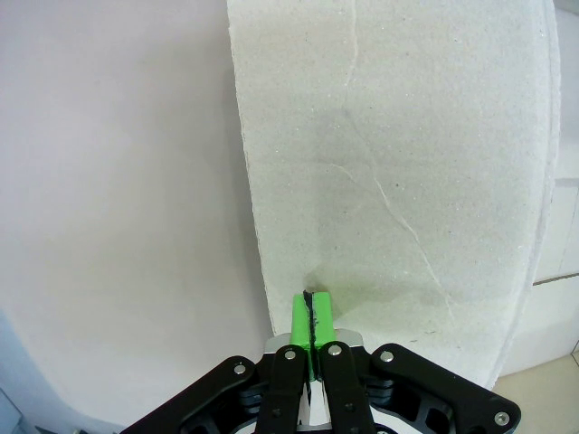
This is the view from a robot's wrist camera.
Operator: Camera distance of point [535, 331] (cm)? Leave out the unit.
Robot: 23.9
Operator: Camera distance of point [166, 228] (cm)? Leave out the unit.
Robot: 21.9
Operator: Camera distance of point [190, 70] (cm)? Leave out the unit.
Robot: 17.6
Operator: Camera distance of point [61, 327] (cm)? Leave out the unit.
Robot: 27.6
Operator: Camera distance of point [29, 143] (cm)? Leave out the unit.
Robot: 19.8
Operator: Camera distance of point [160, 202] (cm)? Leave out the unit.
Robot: 21.1
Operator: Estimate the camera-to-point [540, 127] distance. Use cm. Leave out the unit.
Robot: 10.3
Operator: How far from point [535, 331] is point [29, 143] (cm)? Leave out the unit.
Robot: 47.9
